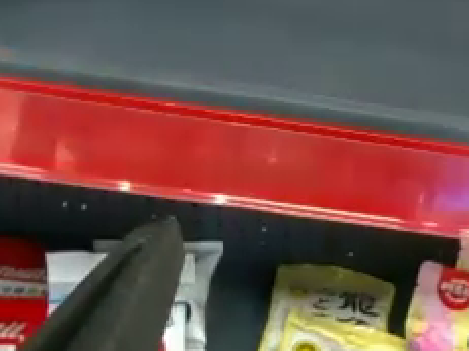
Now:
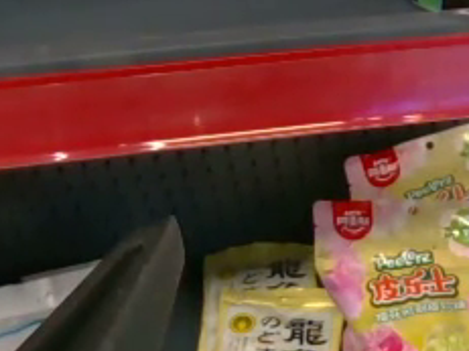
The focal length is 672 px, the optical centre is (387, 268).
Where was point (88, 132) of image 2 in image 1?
[265, 183]
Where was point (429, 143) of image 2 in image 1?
out of view
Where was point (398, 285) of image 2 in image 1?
out of view
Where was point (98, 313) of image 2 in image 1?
on the gripper
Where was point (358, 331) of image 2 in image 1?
out of view
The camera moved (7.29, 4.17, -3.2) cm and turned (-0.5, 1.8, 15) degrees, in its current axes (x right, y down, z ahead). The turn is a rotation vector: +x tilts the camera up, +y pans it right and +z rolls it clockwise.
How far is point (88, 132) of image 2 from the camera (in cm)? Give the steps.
Same point in image 1: (265, 183)
Lens distortion: small
Corrected for the turn = (265, 183) rotated by (0.5, -1.8, -15) degrees = (224, 214)
Shift in x = 224 - 88 = 136 px
Pixels from centre = 224 - 387 = -163 px
Depth = (focal length * move right - pixels from centre * move ahead) / shift = (672 * 7.29 - (-163) * (-3.2)) / 136 = (4898.88 - 521.6) / 136 = 4377.28 / 136 = 32.2 cm
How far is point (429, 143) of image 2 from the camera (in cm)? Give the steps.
Same point in image 1: out of view, so can't triangulate
Estimated depth: about 63.7 cm
